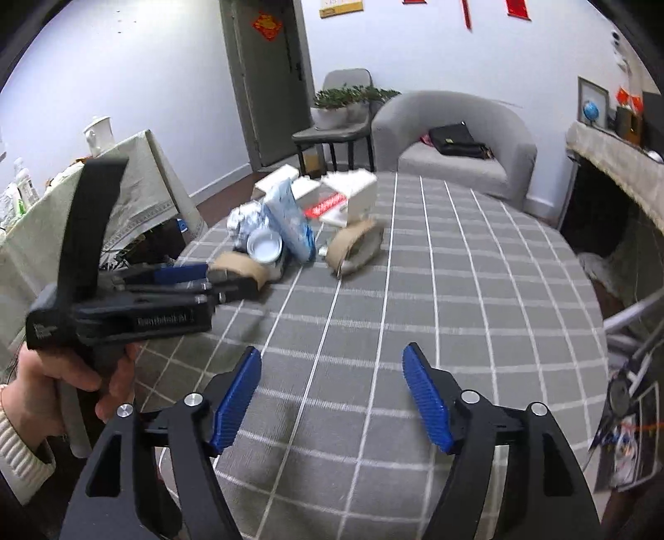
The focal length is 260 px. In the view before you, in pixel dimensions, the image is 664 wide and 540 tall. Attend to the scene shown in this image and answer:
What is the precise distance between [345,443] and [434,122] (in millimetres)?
1494

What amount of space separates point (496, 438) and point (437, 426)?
2.2 centimetres

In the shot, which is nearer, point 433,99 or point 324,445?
point 324,445

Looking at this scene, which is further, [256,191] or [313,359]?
[256,191]

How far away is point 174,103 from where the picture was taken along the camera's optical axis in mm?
1338

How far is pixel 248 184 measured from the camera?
80.97 inches

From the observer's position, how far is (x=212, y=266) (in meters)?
0.206

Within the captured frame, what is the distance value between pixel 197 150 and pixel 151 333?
7.267 ft

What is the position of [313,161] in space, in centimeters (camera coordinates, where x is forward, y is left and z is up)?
(178.5, 13.1, 89.9)

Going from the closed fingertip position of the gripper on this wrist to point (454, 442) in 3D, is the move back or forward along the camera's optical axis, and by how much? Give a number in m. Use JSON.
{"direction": "back", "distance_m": 0.071}

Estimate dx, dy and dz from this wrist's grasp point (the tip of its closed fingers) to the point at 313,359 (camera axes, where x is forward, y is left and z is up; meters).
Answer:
(0.038, 0.013, -0.017)

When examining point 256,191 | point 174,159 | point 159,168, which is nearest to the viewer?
point 256,191

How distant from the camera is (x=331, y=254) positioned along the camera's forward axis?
0.701 ft

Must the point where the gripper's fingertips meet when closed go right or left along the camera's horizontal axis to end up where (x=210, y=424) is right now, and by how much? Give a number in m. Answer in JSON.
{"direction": "left", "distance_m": 0.038}

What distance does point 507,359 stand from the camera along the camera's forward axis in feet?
0.460

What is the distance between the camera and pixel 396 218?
28.9 cm

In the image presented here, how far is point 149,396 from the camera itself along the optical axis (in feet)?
0.485

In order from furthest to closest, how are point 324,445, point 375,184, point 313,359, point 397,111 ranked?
point 397,111 > point 375,184 > point 313,359 > point 324,445

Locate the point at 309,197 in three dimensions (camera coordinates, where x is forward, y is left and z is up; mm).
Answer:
(311, 27, 105)

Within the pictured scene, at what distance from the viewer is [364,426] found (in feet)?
0.419

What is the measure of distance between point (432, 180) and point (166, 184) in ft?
2.279

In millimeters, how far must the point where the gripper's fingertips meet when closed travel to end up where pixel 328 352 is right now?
43

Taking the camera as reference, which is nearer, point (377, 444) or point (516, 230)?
point (377, 444)

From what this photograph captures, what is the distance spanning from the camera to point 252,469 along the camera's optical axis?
0.112 metres

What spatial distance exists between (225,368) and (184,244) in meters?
1.450

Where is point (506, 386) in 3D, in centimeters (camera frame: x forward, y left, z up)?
(12.6, -11.4, -6.9)

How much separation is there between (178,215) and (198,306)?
2.292 feet
